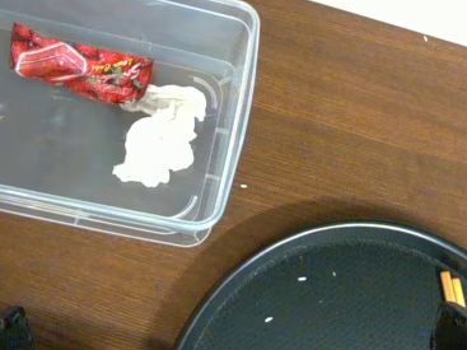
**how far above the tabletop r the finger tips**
275 mm.

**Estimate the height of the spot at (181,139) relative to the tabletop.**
31 mm.

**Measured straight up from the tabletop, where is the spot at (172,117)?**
37 mm.

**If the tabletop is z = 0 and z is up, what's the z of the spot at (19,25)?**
24 mm.

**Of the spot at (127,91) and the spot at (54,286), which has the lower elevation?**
The spot at (54,286).

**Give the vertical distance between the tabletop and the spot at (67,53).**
27 mm.

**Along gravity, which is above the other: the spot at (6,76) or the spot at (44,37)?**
The spot at (44,37).

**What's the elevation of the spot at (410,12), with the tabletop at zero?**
24 mm.

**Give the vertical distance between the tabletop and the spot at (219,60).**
18 mm.

